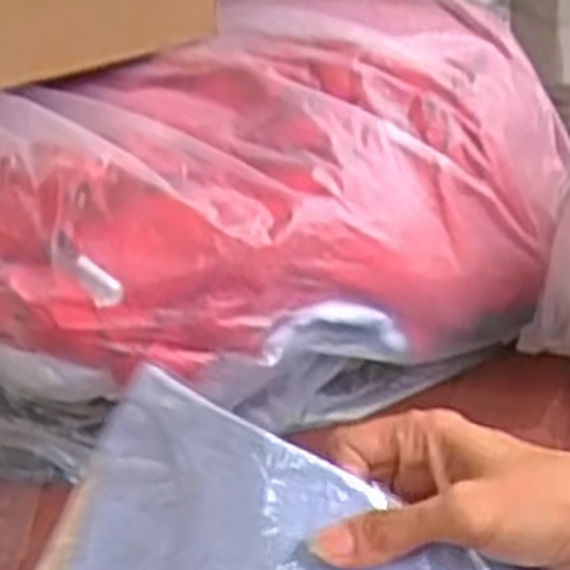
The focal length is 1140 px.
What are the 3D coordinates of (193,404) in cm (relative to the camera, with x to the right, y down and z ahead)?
(-4.1, 5.3, 50.7)

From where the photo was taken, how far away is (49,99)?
0.77 meters

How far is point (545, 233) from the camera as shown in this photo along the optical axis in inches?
34.38

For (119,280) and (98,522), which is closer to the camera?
(98,522)

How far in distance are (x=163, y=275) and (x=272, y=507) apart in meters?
0.26

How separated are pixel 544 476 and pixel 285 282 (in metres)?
0.30

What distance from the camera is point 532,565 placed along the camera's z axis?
45.2cm

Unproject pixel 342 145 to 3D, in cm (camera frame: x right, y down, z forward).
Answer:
(3.8, -9.3, 77.2)

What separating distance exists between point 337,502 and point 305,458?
0.074 feet

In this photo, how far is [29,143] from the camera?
74.9cm

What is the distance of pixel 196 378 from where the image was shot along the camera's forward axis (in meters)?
0.72

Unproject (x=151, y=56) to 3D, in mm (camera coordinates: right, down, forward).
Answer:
(-96, -164, 833)

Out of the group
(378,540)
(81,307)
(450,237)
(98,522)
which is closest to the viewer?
(378,540)

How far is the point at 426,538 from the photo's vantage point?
0.45m

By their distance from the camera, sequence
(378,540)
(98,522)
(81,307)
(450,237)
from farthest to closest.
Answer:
1. (450,237)
2. (81,307)
3. (98,522)
4. (378,540)

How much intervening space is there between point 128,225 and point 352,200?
0.483 ft

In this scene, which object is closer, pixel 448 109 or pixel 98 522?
pixel 98 522

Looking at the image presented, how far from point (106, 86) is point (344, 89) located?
168 millimetres

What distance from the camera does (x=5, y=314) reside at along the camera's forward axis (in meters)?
0.70

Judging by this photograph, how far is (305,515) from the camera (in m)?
0.47

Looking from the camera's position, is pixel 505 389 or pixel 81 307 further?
pixel 505 389

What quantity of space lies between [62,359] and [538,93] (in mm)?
452

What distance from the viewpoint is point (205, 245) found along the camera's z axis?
697 millimetres
